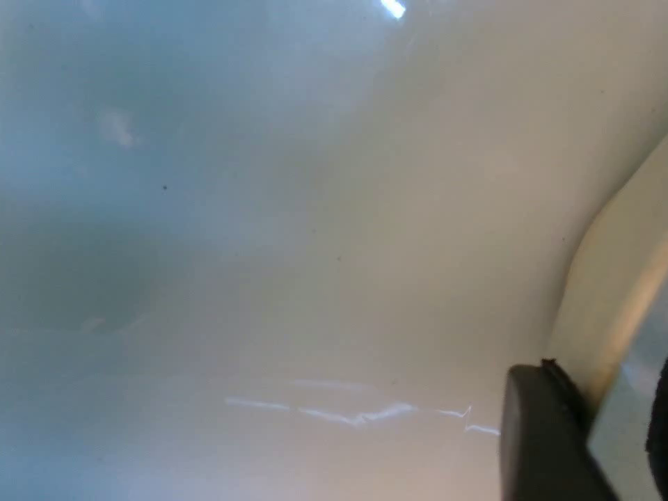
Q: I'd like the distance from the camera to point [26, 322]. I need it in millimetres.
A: 153 mm
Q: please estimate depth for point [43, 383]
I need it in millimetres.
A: 159 mm
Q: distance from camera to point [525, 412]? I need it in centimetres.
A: 9.5 cm
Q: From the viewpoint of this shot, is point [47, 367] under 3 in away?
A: no
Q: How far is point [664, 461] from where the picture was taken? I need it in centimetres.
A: 10.9 cm
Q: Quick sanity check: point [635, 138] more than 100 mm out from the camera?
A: yes
